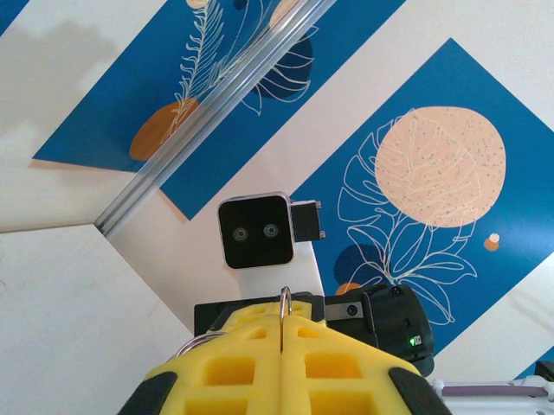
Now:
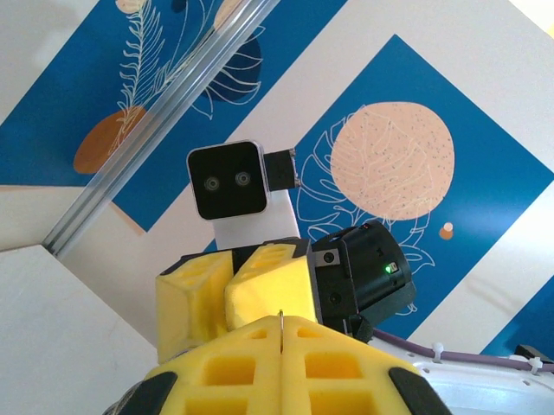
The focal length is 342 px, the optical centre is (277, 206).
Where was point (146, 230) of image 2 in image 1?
[189, 219]
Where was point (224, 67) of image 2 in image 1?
[276, 65]
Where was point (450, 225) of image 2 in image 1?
[496, 236]
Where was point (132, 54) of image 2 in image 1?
[193, 48]
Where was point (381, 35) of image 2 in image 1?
[436, 38]
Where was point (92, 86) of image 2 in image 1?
[155, 76]
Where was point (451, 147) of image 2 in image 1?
[503, 156]
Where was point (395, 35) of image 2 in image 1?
[450, 39]
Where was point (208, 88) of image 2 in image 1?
[258, 85]
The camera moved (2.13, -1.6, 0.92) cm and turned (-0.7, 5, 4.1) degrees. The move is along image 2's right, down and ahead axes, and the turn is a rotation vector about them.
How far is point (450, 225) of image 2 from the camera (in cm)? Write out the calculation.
Same point in image 1: (496, 236)
Lens distortion: small
With the camera's turn undone = (496, 236) rotated by (0.7, -5, -4.1) degrees = (457, 217)
Parallax in y = 217 − 225 = -8 px, too small to triangulate
Estimated depth ≈ 66.4 cm
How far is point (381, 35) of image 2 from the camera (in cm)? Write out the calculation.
Same point in image 1: (436, 38)
Lens distortion: small
With the camera's turn undone = (436, 38) rotated by (0.7, -5, -4.1) degrees = (390, 29)
Parallax in x = 390 − 381 = 9 px, too small to triangulate
Estimated depth ≈ 65.8 cm
